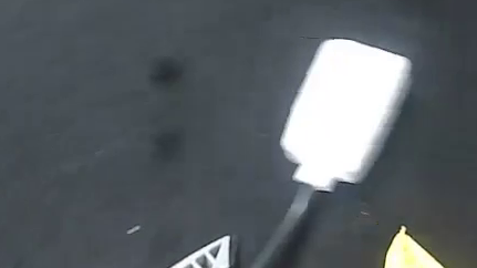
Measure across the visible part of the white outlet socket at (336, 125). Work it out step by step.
True size ≈ 5.6 cm
Endpoints: (310, 185), (373, 46)
Size in pixels = √((373 − 310)² + (185 − 46)²) = 153 px
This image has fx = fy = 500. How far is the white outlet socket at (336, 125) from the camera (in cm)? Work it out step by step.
Distance from the camera = focal length × true size ÷ size in pixels = 500 × 5.6 ÷ 153 = 18.3 cm
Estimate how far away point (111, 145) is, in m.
0.224
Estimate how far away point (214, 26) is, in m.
0.230
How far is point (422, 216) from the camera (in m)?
0.183
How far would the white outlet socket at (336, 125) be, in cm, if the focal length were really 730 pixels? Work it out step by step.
Distance from the camera = focal length × true size ÷ size in pixels = 730 × 5.6 ÷ 153 = 26.7 cm
